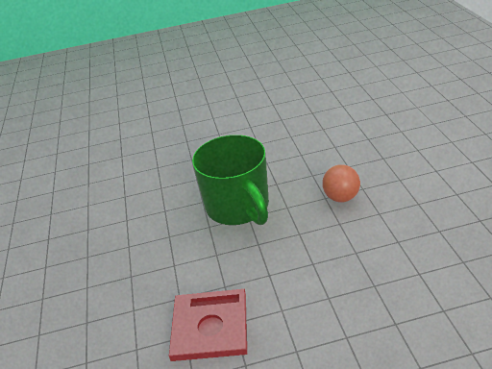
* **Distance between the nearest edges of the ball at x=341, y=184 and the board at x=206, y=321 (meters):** 0.142
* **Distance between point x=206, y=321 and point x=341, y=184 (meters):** 0.195
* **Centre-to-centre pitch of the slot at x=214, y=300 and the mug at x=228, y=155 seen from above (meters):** 0.142
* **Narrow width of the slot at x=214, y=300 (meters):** 0.009
